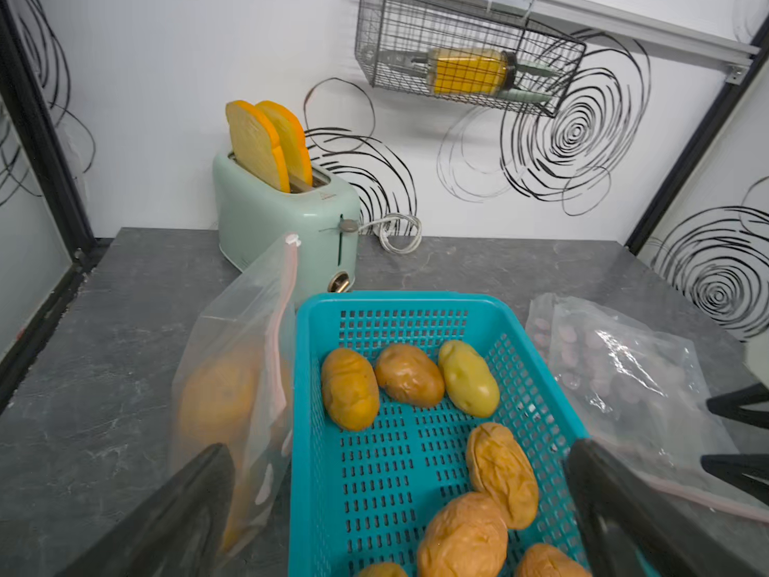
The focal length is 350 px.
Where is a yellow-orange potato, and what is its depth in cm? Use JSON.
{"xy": [408, 375], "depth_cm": 39.8}
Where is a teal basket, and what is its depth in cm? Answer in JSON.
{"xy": [374, 480], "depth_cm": 35.9}
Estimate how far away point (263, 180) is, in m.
0.485
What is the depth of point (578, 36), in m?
0.618
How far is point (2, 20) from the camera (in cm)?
41.0
